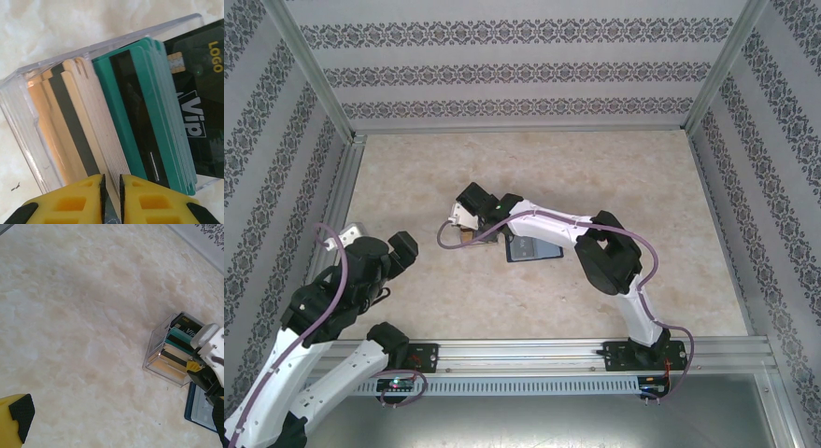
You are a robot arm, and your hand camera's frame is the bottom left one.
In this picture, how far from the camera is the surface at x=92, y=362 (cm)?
33.7 centimetres

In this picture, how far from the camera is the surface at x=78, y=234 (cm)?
41.4 centimetres

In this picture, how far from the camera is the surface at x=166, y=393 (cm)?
37.7 centimetres

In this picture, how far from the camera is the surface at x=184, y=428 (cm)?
36.8 centimetres

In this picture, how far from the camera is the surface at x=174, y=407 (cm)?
37.4 centimetres

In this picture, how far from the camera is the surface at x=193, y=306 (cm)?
49.3 centimetres

